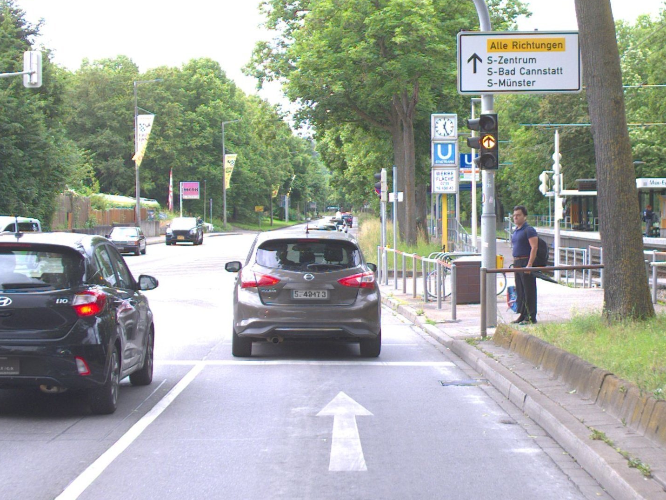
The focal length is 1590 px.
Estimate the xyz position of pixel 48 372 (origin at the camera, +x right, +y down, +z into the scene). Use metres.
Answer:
(-2.19, 0.93, 12.29)

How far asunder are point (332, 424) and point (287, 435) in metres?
0.81

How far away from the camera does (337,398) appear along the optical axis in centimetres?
1451

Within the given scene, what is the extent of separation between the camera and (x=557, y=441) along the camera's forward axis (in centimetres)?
1159

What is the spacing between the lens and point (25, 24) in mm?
71658

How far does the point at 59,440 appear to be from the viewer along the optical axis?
1166cm

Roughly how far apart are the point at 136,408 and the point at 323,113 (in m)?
46.9

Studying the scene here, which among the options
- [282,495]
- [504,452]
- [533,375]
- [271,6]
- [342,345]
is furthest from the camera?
[271,6]

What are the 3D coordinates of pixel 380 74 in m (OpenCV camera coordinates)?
(1.47, -5.34, 48.91)

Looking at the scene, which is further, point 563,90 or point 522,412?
point 563,90

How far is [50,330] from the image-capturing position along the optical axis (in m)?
12.6

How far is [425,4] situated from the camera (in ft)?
156

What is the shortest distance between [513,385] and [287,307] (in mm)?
3667

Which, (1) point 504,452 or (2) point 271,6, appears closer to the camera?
(1) point 504,452

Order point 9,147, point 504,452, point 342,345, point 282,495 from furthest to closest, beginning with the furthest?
point 9,147, point 342,345, point 504,452, point 282,495

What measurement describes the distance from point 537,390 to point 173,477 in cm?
495

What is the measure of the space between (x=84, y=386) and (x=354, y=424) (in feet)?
6.99

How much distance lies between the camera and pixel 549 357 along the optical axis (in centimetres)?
1579

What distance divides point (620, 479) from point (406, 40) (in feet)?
128

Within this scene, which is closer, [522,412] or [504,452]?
[504,452]

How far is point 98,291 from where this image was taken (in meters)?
12.9

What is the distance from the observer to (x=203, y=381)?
16.2m

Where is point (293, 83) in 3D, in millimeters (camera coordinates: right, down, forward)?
(-1438, -6041, 58166)
